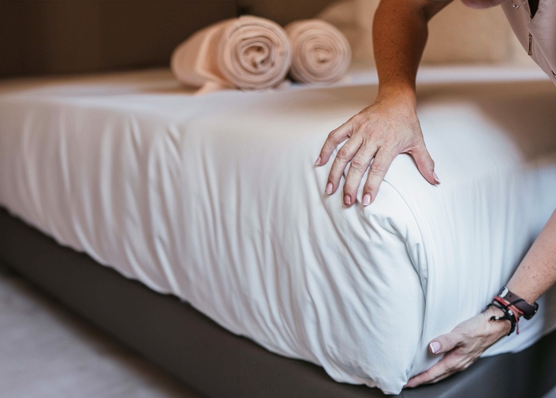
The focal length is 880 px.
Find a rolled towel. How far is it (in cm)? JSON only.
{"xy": [234, 55], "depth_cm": 171.9}
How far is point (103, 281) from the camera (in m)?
1.596
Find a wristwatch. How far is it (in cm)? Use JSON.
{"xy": [519, 303], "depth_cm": 113.1}
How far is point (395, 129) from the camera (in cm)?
109.9
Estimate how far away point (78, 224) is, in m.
1.621
